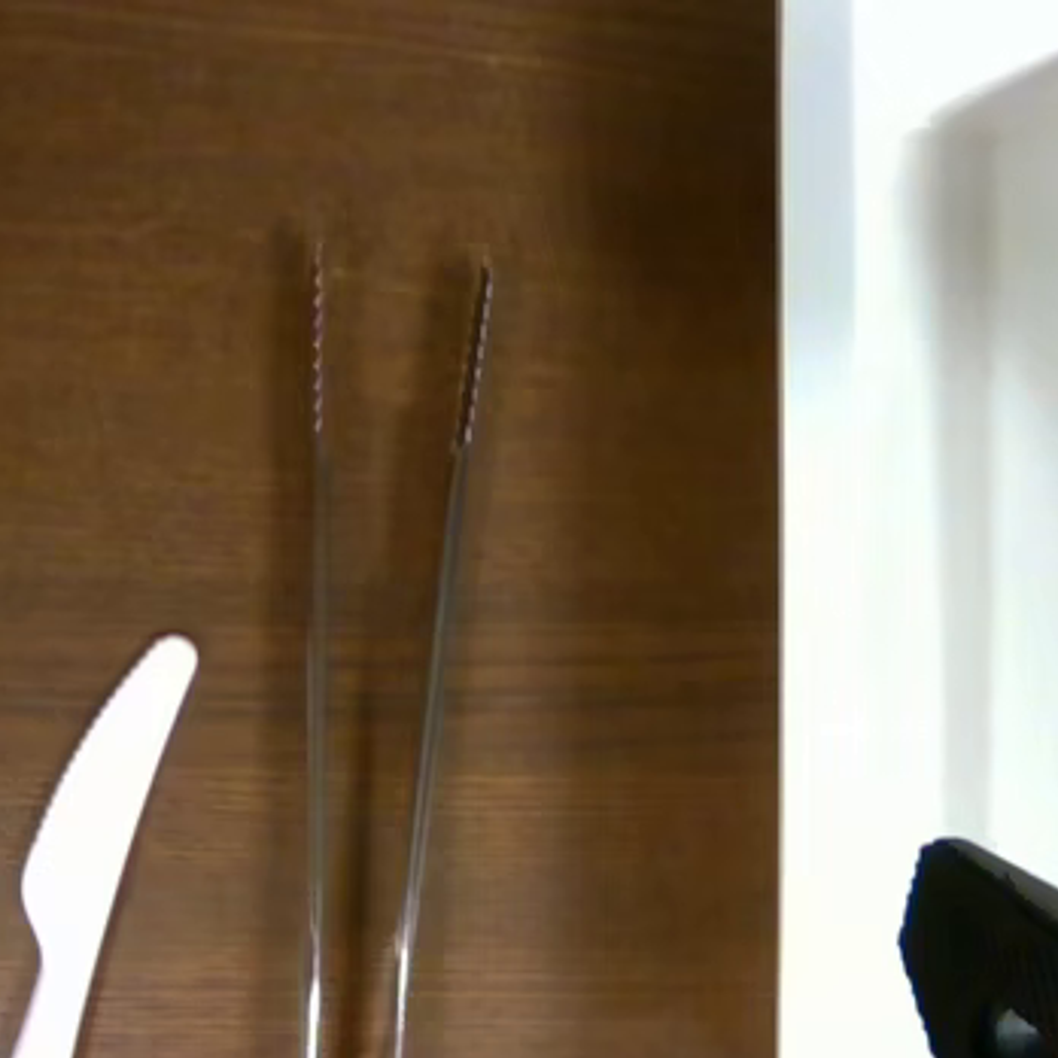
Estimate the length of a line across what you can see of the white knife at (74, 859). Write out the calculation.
Real span ≈ 2.1 cm
Edge pixels: (35, 847), (119, 873)
Apparent span = sqrt((119 - 35)^2 + (873 - 847)^2) = 88 px
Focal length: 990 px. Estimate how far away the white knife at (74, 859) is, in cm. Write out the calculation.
Distance = focal length * real span / apparent span = 990 * 2.1 / 88 = 23.6 cm
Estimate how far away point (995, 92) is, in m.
0.241
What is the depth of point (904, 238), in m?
0.257
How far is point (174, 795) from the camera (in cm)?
24.0
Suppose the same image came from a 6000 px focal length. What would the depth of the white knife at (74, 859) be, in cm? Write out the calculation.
Distance = focal length * real span / apparent span = 6000 * 2.1 / 88 = 143.2 cm
